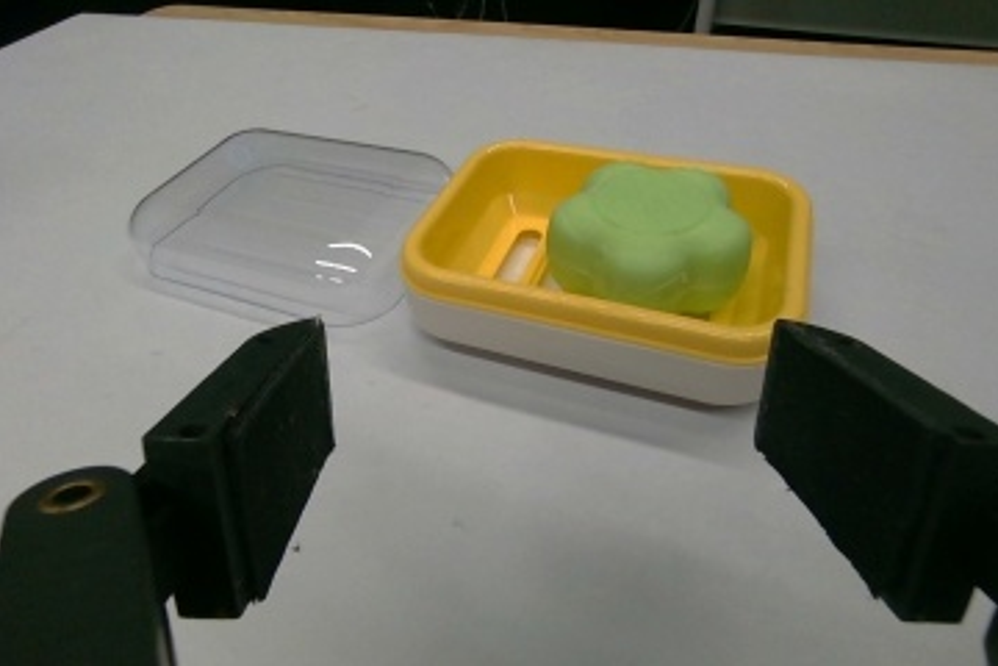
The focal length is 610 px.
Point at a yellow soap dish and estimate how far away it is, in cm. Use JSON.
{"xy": [486, 301], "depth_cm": 18.9}
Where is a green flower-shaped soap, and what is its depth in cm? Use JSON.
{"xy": [647, 234], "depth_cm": 18.3}
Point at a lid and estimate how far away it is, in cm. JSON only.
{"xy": [267, 231], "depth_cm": 27.9}
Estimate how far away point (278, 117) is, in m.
0.361
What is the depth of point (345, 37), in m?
0.444
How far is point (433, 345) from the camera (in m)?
0.221
